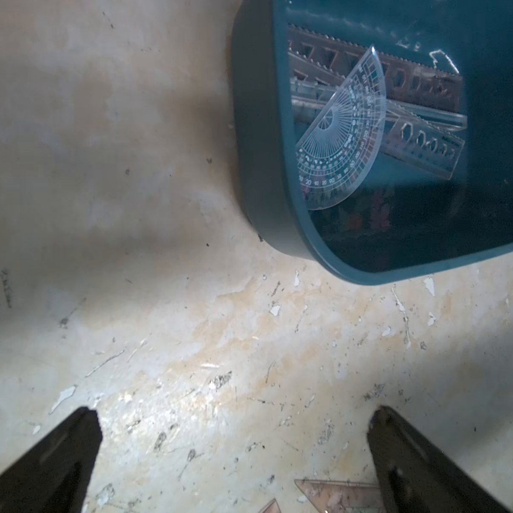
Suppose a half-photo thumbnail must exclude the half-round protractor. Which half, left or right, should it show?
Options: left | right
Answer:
left
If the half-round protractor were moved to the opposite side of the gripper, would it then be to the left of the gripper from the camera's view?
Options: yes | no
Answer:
yes
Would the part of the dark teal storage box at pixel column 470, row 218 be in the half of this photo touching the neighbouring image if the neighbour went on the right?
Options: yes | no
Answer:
yes
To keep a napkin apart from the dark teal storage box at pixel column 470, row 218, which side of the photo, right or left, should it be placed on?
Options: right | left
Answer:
left
